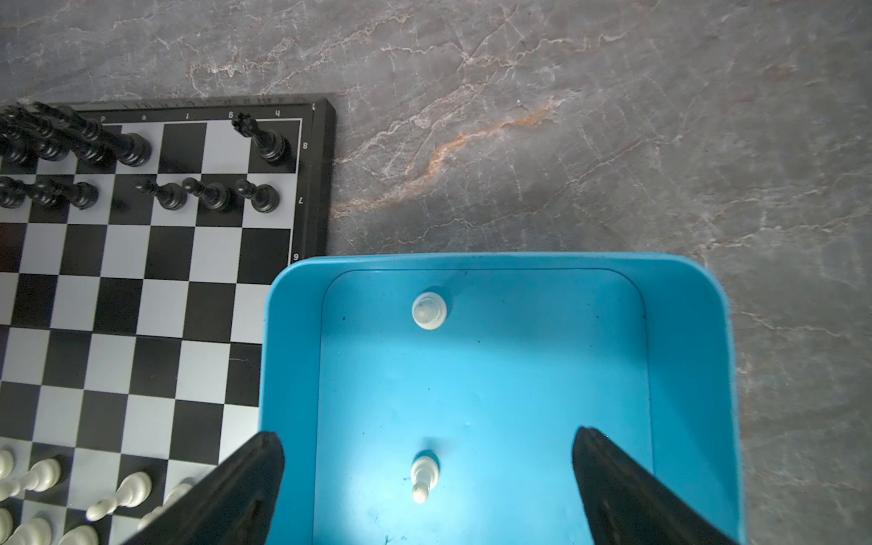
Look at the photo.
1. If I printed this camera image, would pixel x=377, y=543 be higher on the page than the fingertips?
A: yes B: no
B: no
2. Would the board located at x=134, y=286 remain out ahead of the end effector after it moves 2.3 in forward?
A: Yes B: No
A: Yes
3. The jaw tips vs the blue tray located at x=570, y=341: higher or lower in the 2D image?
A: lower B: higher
A: lower
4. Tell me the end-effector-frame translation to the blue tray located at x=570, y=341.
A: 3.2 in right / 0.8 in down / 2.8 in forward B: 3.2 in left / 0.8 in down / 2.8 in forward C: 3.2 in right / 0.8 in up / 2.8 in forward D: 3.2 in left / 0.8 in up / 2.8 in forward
A: 3.2 in right / 0.8 in down / 2.8 in forward
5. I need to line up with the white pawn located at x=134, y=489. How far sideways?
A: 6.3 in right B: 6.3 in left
B: 6.3 in left
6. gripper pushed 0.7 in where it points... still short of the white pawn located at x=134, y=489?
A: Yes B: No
A: Yes
